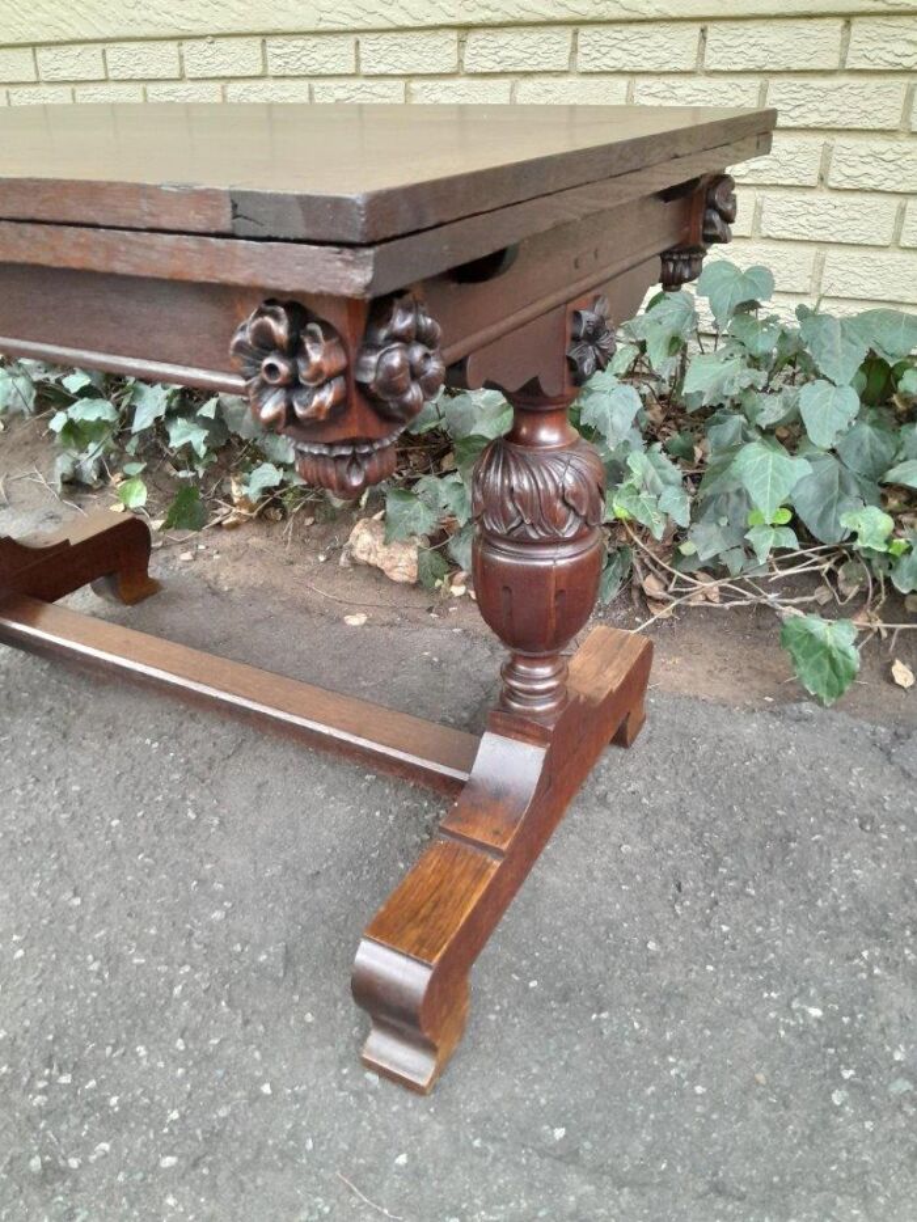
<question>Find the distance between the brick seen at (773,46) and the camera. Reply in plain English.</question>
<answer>It's about 2.29 metres away.</answer>
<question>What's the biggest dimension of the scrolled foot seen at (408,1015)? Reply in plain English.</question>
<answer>Maybe 0.15 metres.</answer>
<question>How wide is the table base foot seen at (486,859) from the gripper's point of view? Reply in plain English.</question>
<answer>0.10 metres</answer>
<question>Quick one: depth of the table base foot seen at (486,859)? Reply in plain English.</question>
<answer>Somewhere near 1.50 metres.</answer>
